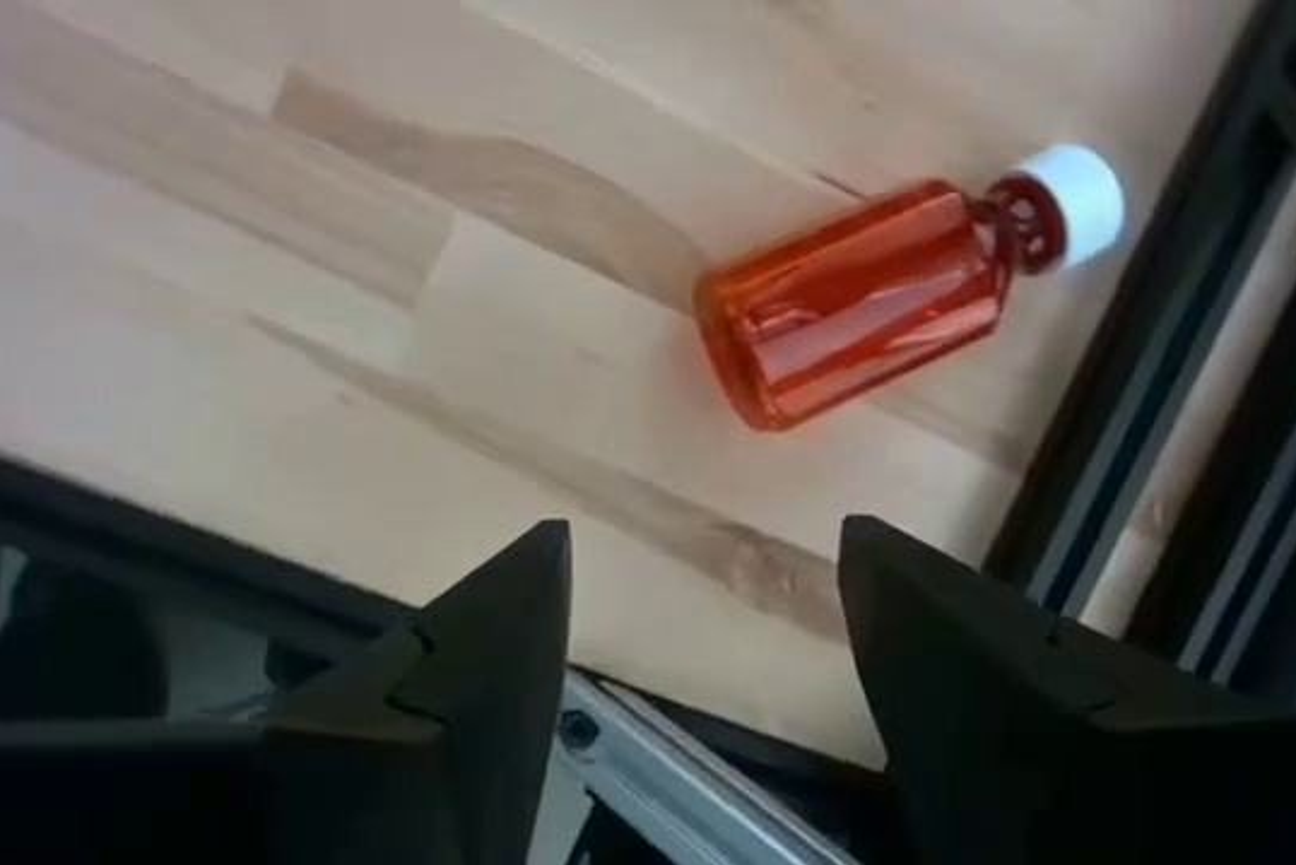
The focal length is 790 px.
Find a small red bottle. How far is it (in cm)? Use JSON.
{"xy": [863, 304], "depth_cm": 19.1}
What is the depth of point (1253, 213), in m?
0.21
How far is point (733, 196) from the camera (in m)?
0.20
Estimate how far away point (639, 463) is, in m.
0.21
